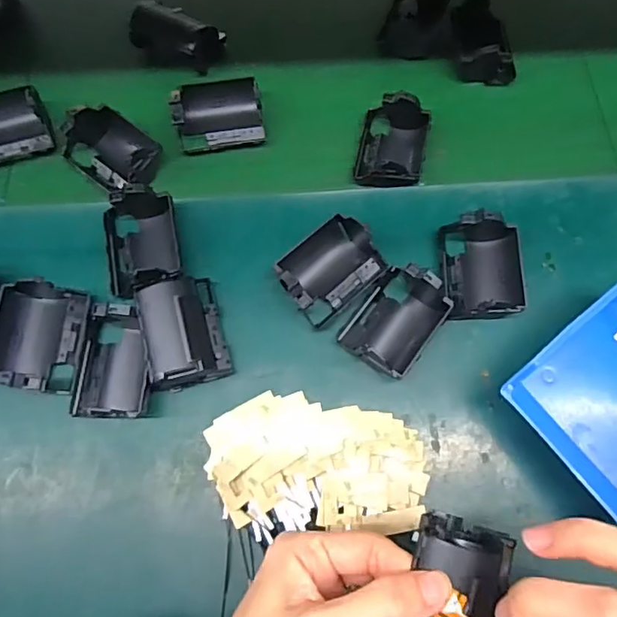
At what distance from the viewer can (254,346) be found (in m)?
0.38

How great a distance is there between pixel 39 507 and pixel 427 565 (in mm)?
250

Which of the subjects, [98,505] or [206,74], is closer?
[98,505]

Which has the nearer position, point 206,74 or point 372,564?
point 372,564

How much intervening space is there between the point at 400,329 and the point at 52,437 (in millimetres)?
242

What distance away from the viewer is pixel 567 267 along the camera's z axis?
1.269ft

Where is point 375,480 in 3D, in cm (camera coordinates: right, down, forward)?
(4.3, 10.9, 34.2)

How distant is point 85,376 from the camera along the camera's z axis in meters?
0.36

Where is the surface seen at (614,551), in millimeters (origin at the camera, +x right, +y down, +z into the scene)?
(113, 89, 195)

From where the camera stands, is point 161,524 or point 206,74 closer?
point 161,524

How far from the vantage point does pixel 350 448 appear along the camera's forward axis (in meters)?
0.34

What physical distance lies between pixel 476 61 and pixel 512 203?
130 mm

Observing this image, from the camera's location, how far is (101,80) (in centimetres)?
46.4

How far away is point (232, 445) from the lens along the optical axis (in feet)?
1.14

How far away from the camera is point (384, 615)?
0.706 feet

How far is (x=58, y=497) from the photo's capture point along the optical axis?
1.157ft

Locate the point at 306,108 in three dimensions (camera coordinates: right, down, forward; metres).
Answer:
(-0.002, -0.172, 0.444)

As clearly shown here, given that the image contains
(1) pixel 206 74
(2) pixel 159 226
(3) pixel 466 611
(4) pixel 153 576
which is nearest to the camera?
(3) pixel 466 611

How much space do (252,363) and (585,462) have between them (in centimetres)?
23.2

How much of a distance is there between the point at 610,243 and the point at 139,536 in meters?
0.39

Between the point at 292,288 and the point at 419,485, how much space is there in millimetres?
152

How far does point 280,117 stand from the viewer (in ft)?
1.45

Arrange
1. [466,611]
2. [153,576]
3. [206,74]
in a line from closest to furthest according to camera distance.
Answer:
[466,611], [153,576], [206,74]
